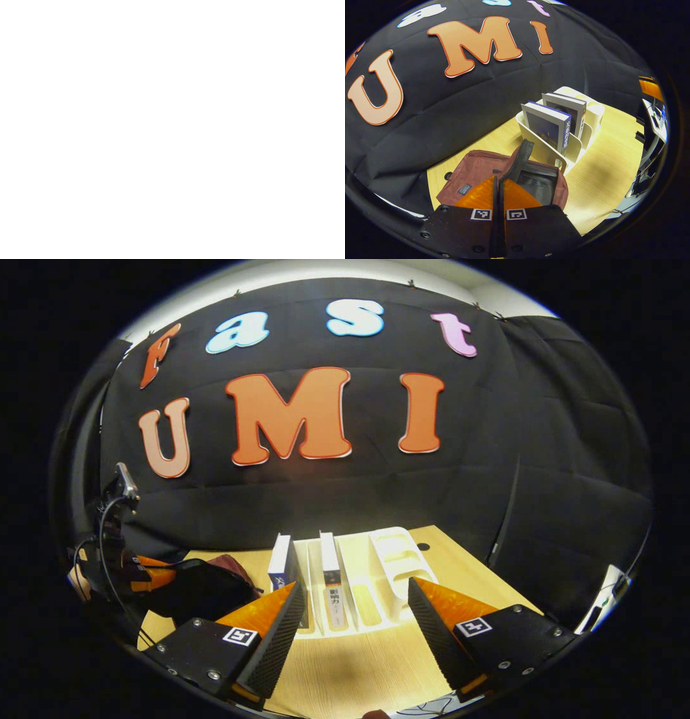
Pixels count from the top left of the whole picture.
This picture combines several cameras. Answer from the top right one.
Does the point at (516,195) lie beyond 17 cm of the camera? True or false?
false
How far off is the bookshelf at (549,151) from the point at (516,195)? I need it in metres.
about 0.254 m
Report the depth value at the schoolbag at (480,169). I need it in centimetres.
about 36.2 cm
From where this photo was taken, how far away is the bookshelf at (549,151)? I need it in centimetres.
about 33.0 cm
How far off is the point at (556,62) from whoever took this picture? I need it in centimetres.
about 63.8 cm
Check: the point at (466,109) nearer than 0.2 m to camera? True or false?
false
